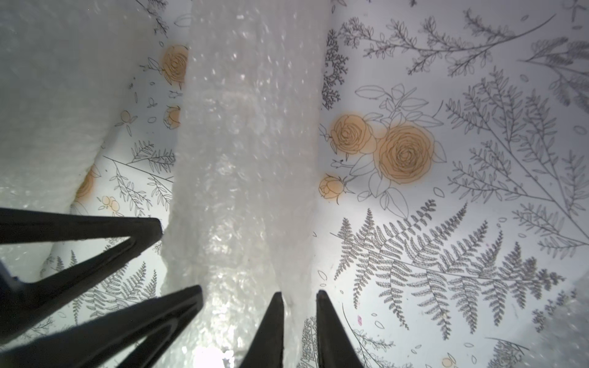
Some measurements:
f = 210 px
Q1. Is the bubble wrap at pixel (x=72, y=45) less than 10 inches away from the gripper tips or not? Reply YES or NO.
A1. YES

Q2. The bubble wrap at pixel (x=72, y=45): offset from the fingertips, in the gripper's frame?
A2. left: 5.3 inches / up: 4.0 inches / forward: 3.1 inches

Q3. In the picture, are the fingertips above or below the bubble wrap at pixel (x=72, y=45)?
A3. below

